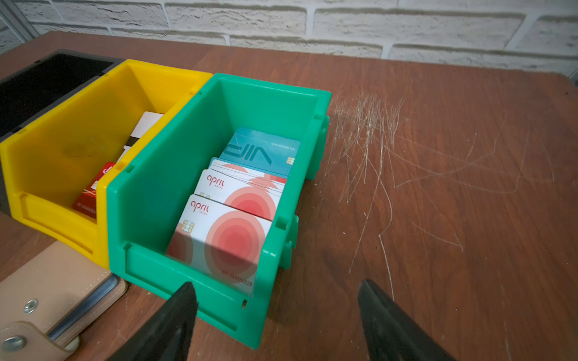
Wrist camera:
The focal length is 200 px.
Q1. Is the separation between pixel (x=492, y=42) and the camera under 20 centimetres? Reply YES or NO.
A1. NO

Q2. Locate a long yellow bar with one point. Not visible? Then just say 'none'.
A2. none

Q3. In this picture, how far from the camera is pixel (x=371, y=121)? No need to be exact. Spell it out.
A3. Twenty-seven centimetres

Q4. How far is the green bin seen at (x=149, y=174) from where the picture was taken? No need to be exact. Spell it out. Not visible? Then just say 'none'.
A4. Fifteen centimetres

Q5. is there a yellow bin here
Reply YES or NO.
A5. YES

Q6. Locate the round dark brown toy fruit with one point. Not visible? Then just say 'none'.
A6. none

